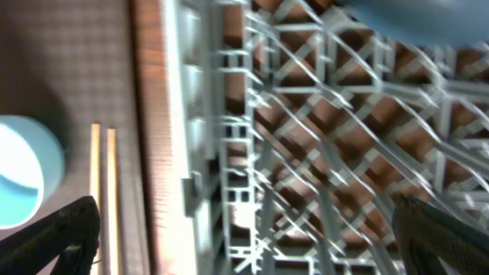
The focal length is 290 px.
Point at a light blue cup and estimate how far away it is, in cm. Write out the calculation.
Position in the image: (16, 148)
Opposite edges: (17, 116), (17, 226)
Span in pixels = 226 − 116 = 110 px
Real span ≈ 11.6 cm
Distance = focal length × real span ÷ span in pixels = 290 × 11.6 ÷ 110 = 30.6 cm
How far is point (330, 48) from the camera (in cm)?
25.3
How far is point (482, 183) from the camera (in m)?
0.251
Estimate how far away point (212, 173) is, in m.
0.271
